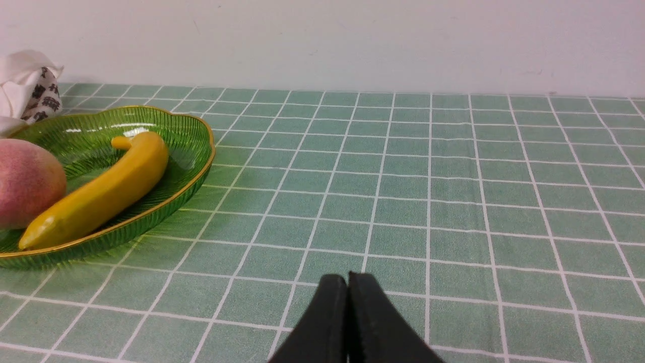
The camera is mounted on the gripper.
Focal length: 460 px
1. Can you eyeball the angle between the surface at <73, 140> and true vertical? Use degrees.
about 42 degrees
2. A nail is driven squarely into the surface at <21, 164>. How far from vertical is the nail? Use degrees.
about 38 degrees
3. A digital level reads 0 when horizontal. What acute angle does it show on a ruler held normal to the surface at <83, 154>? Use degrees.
about 64 degrees
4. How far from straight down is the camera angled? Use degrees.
about 57 degrees
